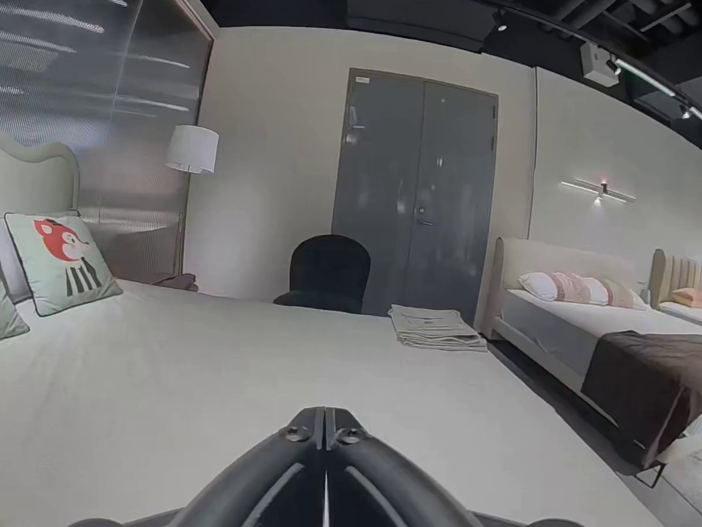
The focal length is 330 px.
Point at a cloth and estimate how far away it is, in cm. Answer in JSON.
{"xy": [436, 329], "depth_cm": 110.8}
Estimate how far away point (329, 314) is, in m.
1.291
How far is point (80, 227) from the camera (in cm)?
108.6
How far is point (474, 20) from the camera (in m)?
2.124
